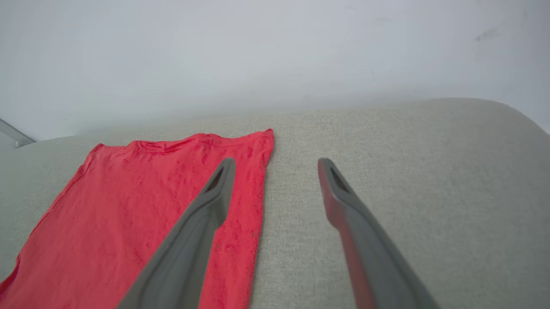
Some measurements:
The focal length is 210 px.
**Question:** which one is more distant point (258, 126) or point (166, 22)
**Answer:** Point (166, 22) sits farther back.

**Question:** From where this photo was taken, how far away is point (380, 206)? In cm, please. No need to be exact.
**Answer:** Roughly 23 cm from the viewpoint.

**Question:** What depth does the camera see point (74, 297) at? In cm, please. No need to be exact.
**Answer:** 21 cm or so.

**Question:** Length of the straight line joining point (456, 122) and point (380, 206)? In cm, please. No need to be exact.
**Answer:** Looks like 19 cm.

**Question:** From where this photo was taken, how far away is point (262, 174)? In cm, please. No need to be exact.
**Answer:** Around 27 cm.

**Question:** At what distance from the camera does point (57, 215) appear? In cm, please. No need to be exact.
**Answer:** Looks like 29 cm.

